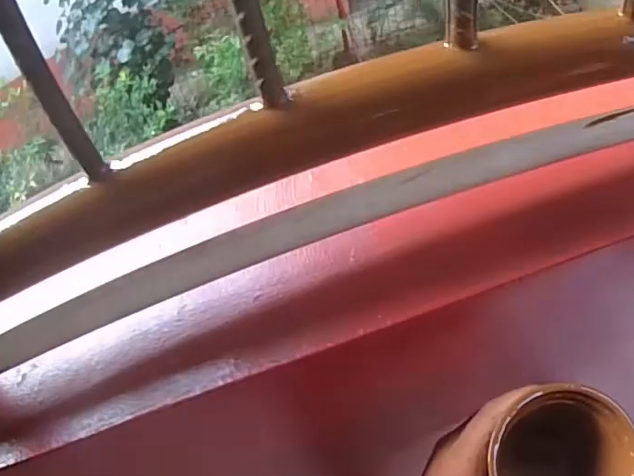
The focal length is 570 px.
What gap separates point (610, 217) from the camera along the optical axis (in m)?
0.291

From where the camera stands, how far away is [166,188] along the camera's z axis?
11.21 inches

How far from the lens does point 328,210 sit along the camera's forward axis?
11.78 inches

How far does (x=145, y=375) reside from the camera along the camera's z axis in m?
0.316

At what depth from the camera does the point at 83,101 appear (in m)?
5.585

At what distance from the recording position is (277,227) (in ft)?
0.991

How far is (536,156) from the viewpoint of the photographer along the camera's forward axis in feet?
0.952

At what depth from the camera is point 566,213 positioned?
0.298m
